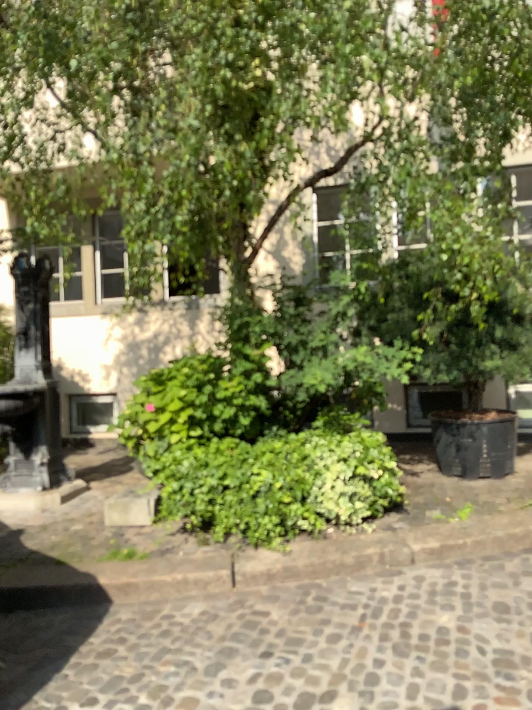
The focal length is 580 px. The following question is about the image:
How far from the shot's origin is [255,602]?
3109 mm

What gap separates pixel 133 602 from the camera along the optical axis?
10.6 ft

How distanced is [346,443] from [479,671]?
1.72 metres

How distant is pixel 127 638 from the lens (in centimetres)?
282

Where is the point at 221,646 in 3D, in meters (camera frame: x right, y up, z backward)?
(-0.21, -1.36, -2.69)

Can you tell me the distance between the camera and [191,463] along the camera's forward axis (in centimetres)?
387

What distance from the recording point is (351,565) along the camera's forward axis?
11.5 feet

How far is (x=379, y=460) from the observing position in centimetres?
404

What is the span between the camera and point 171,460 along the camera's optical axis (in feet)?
12.9

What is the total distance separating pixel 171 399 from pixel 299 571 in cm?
151

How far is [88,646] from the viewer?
9.07 ft

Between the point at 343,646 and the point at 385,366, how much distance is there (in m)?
2.26

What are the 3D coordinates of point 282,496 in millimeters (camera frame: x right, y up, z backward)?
(99, -910, -3684)

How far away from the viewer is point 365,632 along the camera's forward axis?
273cm

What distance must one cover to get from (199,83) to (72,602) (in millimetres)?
2961

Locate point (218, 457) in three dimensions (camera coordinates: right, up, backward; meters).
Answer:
(-0.32, -0.70, -3.88)
